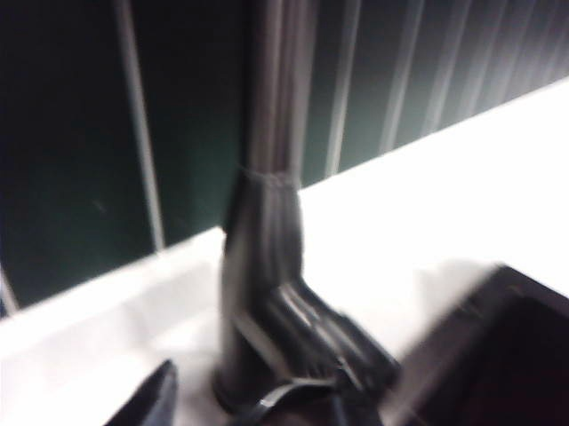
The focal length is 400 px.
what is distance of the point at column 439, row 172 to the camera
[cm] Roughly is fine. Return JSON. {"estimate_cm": 45}
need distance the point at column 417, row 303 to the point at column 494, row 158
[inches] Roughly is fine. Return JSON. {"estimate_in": 13}
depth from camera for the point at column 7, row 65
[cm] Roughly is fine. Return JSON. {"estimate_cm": 15}
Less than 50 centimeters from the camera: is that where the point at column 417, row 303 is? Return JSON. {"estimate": true}
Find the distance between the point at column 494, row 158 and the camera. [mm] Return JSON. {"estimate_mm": 536}
